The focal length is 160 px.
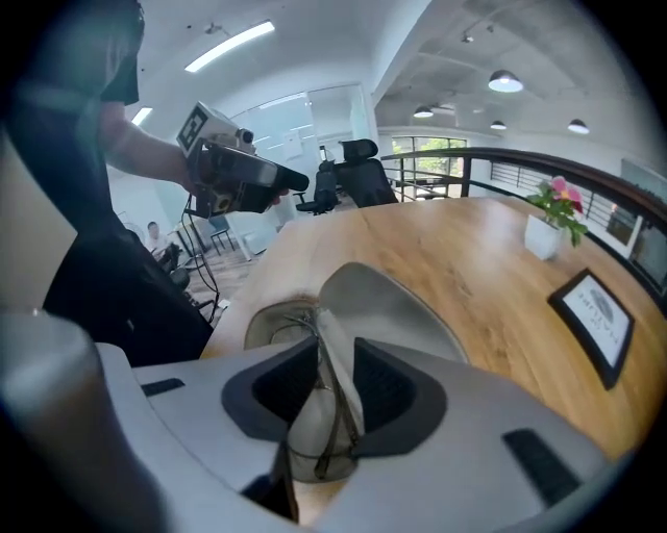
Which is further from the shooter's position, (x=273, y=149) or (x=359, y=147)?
(x=273, y=149)

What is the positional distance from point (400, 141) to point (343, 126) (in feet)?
7.752

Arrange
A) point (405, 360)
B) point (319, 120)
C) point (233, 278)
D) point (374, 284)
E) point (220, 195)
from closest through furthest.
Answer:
point (405, 360) → point (374, 284) → point (220, 195) → point (233, 278) → point (319, 120)

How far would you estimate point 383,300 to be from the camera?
140mm

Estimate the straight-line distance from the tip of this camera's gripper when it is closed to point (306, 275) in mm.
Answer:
169

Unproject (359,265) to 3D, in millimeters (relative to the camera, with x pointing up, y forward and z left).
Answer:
(-3, 167, -25)

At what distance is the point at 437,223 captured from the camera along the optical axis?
33.9 centimetres

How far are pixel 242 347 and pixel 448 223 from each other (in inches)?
18.45

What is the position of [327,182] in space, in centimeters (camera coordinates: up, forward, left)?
(127.2, 232.4, 12.6)

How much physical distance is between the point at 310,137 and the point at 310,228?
10.475ft

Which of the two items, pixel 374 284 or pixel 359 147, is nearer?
pixel 374 284

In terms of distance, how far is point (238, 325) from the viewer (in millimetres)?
198

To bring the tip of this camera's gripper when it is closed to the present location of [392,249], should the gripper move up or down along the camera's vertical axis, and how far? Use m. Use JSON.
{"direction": "up", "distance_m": 0.079}

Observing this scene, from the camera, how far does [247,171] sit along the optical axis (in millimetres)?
139

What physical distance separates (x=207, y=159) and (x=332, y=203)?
7.750ft

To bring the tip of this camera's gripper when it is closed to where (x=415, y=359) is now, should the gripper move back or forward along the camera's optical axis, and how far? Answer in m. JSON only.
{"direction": "back", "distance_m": 0.040}

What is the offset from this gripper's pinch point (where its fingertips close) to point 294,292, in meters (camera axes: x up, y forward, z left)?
(0.009, 0.131, 0.057)

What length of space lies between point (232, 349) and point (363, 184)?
1213 millimetres

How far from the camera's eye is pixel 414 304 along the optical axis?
121 mm

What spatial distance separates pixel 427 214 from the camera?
15.25 inches

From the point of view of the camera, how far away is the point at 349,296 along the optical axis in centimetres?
16.2

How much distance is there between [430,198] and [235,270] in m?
2.513

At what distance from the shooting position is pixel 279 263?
1.044ft

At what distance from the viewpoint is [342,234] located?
37.6cm

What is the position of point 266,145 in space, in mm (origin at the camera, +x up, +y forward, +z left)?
(2271, 2468, 1334)

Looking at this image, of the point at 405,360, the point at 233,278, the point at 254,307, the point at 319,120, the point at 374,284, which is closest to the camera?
the point at 405,360

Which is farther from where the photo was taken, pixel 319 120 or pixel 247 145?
pixel 319 120
